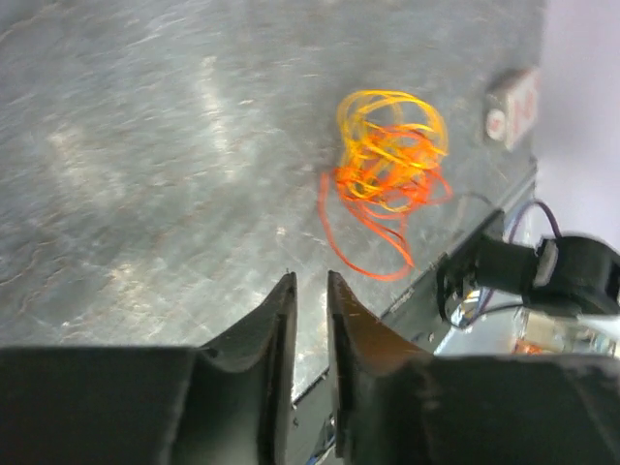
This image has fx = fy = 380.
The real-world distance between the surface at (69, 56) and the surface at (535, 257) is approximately forty-five centimetres.
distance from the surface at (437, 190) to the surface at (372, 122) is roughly fourteen centimetres
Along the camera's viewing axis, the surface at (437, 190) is thirty-seven centimetres out.
